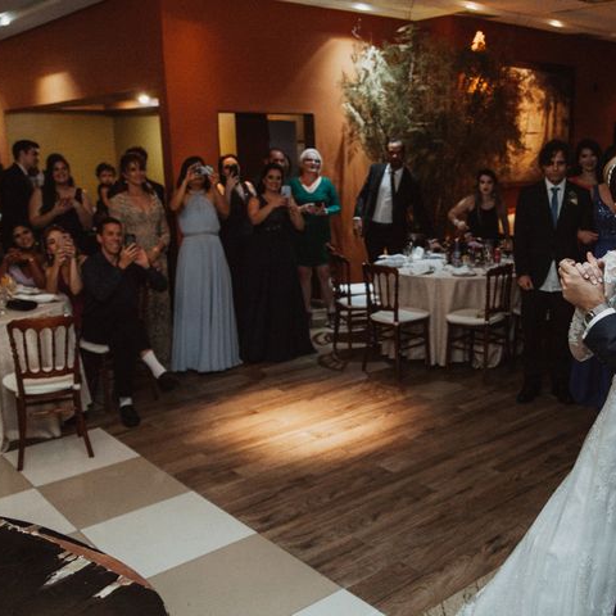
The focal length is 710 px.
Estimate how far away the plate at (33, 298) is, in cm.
477.1
